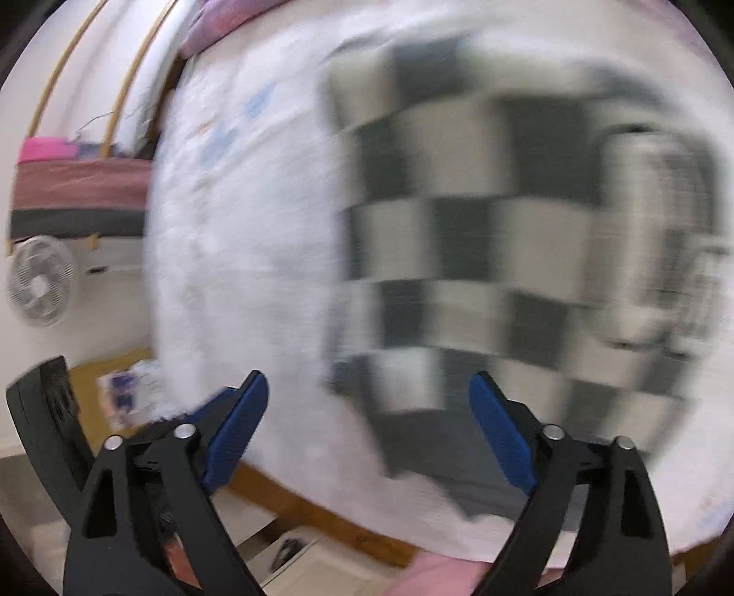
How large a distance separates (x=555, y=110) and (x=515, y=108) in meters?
0.036

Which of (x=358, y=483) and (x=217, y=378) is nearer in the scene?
(x=358, y=483)

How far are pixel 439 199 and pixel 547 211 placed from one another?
8.5cm

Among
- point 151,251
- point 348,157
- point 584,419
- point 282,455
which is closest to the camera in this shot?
point 584,419

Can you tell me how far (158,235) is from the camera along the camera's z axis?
48.7 centimetres

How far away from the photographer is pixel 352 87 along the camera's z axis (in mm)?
253

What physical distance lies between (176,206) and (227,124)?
0.632ft

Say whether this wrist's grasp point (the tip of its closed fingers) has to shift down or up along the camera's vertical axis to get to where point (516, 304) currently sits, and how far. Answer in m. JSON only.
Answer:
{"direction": "up", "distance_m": 0.033}

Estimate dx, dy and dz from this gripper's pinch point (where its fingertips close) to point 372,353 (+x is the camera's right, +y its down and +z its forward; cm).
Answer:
(0.4, 1.3, 12.8)

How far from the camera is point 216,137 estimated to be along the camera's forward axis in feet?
1.230

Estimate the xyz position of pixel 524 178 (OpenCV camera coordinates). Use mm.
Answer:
(118, -91, 174)

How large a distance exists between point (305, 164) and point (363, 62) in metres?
0.147

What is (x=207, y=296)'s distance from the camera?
0.403 metres

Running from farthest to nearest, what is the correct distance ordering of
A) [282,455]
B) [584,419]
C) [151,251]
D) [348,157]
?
[151,251]
[282,455]
[348,157]
[584,419]

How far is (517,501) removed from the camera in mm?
188

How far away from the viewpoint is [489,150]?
7.27 inches

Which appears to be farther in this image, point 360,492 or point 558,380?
point 360,492

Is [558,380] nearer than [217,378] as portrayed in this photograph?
Yes

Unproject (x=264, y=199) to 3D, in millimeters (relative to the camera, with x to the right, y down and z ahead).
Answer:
(-128, -127, 326)

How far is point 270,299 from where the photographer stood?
332 millimetres

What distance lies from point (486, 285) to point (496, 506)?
215mm

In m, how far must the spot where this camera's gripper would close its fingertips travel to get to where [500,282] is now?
0.130

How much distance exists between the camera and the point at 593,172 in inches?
5.71

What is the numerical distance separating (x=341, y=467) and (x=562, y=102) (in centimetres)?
43.6

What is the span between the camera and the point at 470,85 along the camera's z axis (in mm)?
181

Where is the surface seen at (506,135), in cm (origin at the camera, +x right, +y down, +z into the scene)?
(11.0, -12.9, 17.6)

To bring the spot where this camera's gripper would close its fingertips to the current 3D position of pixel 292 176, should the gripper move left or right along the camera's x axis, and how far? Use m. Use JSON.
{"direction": "left", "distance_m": 0.088}
